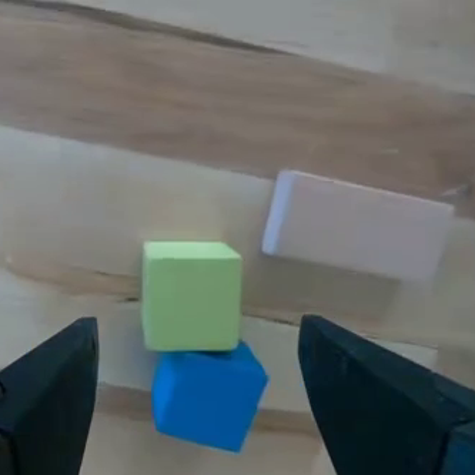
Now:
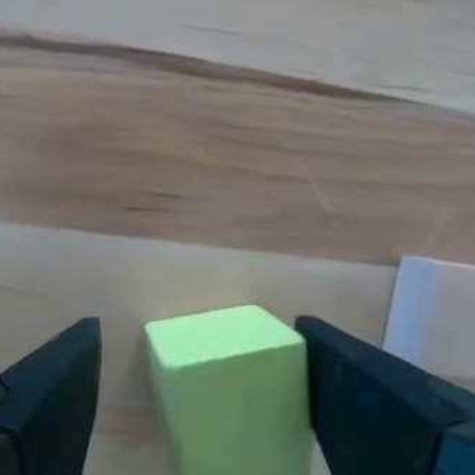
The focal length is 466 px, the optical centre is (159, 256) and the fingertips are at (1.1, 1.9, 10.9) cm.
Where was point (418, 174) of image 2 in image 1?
[296, 110]
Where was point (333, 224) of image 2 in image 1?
[226, 143]
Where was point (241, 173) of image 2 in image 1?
[156, 100]
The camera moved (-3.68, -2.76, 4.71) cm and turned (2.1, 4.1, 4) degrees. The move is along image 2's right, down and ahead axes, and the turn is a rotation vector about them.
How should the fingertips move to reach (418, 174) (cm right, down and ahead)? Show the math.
In image 1: (296, 110)
Lens distortion: small
With the camera's turn undone = (296, 110) rotated by (-2.1, -4.1, -4) degrees = (250, 123)
Shift in x = 250 − 418 = -168 px
Pixels from centre = 250 − 159 = 91 px
Depth = (focal length × move right − pixels from centre × move ahead) ÷ shift = (466 × (-3.68) − 91 × 4.71) ÷ (-168) = (-1714.88 − 428.61) ÷ (-168) = -2143.49 ÷ (-168) = 12.8 cm
Right of the camera = (x − centre x) × depth ÷ focal length = (418 − 159) × 12.8 ÷ 466 = 7.1 cm
Down from the camera = (y − centre y) × depth ÷ focal length = (174 − 256) × 12.8 ÷ 466 = -2.3 cm
Offset = (right, down, depth) − fingertips = (7.1, -2.3, 12.8) − (1.1, 1.9, 10.9) = (6.0, -4.2, 1.9) cm
If I closed now, would that point be between the fingertips? no
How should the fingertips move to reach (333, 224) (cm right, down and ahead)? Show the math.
In image 1: (226, 143)
Lens distortion: small
With the camera's turn undone = (226, 143) rotated by (-2.1, -4.1, -4) degrees = (185, 158)
Shift in x = 185 − 333 = -148 px
Pixels from centre = 185 − 159 = 26 px
Depth = (focal length × move right − pixels from centre × move ahead) ÷ shift = (466 × (-3.68) − 26 × 4.71) ÷ (-148) = (-1714.88 − 122.46) ÷ (-148) = -1837.34 ÷ (-148) = 12.4 cm
Right of the camera = (x − centre x) × depth ÷ focal length = (333 − 159) × 12.4 ÷ 466 = 4.6 cm
Down from the camera = (y − centre y) × depth ÷ focal length = (224 − 256) × 12.4 ÷ 466 = -0.9 cm
Offset = (right, down, depth) − fingertips = (4.6, -0.9, 12.4) − (1.1, 1.9, 10.9) = (3.5, -2.8, 1.5) cm
If I closed now, would that point be between the fingertips? no
